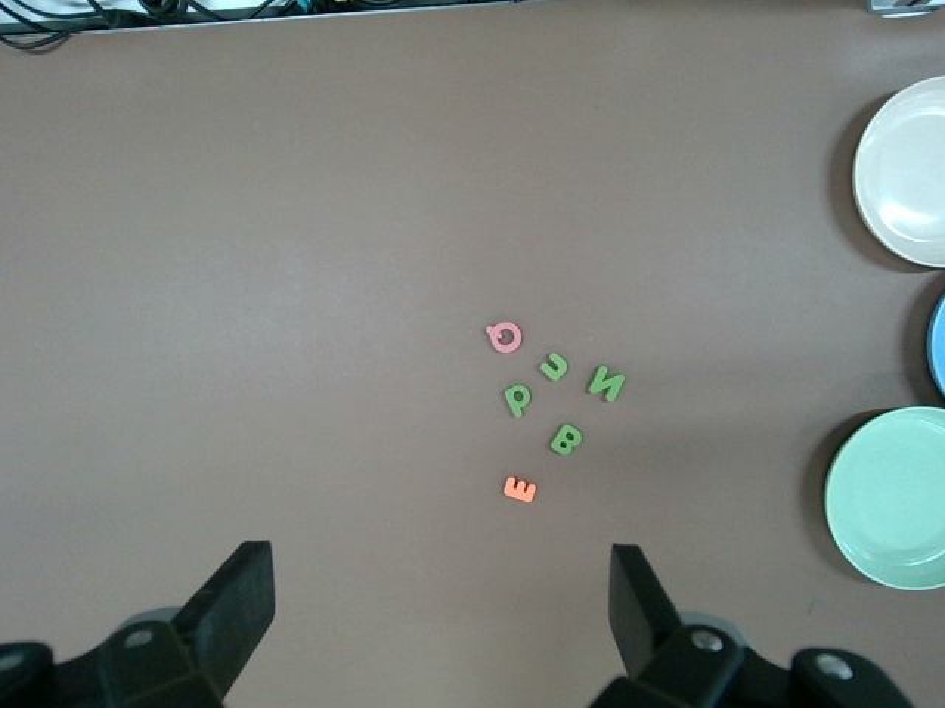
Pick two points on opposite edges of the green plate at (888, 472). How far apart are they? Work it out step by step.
Actual size ~ 18.5 cm
Opposite edges: (885, 413), (885, 583)
Size in pixels = 583 - 413 = 170 px
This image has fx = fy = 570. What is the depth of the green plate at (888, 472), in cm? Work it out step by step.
Depth = focal length * actual size / size in pixels = 570 * 18.5 / 170 = 62.0 cm
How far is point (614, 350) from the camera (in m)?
0.63
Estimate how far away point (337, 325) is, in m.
0.62
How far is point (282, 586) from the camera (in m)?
0.63
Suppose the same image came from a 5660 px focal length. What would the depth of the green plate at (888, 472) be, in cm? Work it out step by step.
Depth = focal length * actual size / size in pixels = 5660 * 18.5 / 170 = 615.9 cm
